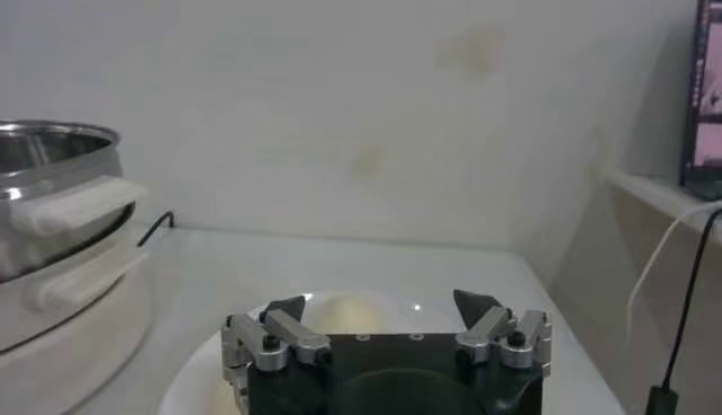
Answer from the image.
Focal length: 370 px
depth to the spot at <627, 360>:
71.7 centimeters
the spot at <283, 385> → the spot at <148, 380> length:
33.1 centimeters
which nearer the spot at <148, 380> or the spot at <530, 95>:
The spot at <148, 380>
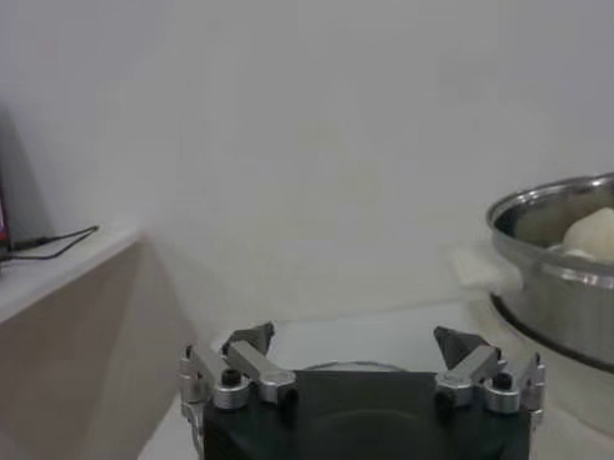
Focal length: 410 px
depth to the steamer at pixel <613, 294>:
22.3 centimeters
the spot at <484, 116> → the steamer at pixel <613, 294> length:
41.6 centimeters
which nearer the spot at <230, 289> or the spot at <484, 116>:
The spot at <484, 116>
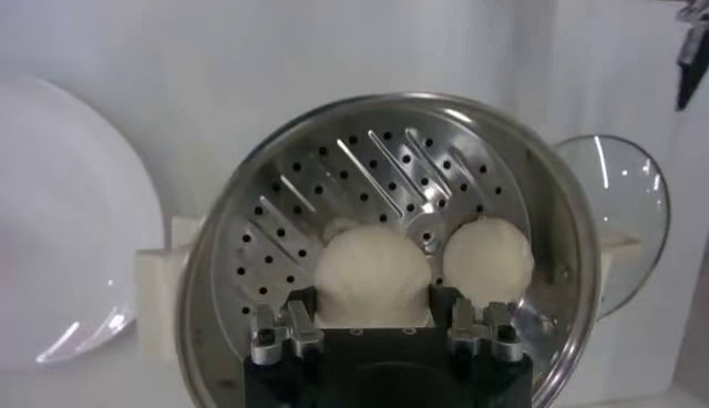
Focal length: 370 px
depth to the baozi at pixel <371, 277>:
21.9 centimeters
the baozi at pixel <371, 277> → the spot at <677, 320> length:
63.6 centimeters
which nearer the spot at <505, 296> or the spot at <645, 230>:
The spot at <505, 296>
